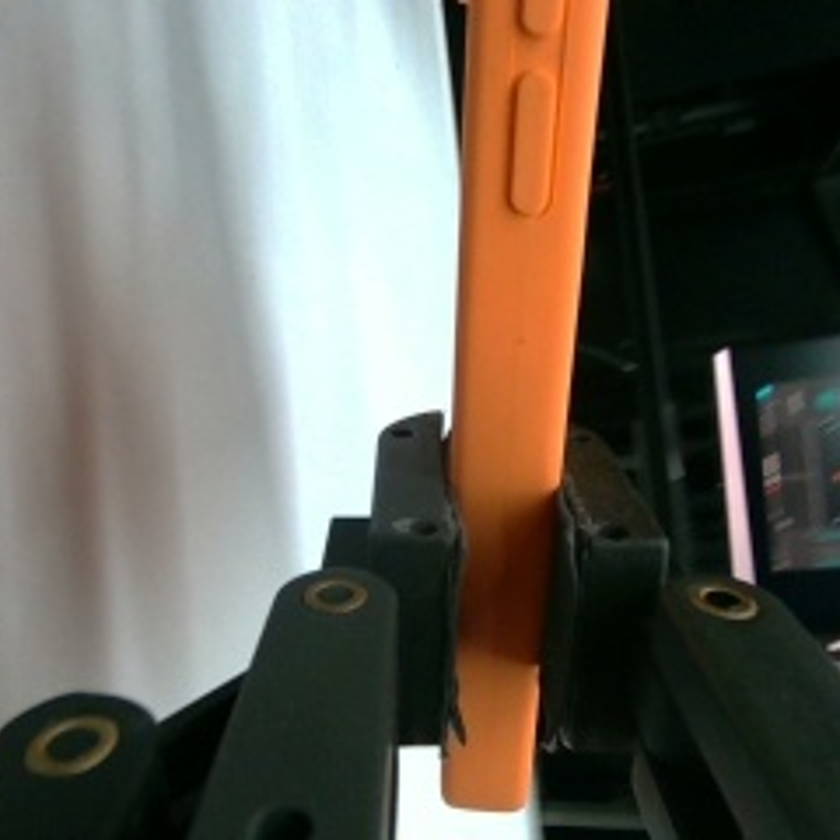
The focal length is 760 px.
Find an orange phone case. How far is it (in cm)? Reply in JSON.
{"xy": [537, 40], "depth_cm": 7.0}
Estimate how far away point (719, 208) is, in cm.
160.2
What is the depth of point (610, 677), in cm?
7.7
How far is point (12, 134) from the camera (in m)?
0.131
